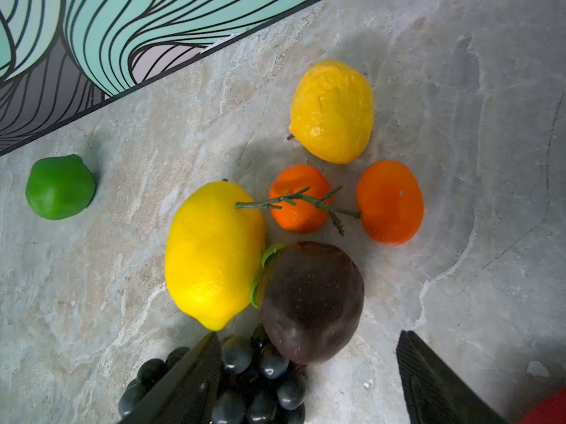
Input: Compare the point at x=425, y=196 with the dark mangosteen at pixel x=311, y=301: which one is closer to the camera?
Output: The dark mangosteen at pixel x=311, y=301 is the nearer one.
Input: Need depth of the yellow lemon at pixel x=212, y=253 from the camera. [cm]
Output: Depth: 14.9 cm.
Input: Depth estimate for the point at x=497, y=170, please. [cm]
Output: Looks like 12.8 cm.
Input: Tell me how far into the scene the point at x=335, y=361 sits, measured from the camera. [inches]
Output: It's about 6.2 in away.
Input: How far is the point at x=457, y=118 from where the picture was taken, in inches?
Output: I'd say 5.5 in.
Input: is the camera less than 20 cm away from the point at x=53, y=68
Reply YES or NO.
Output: NO
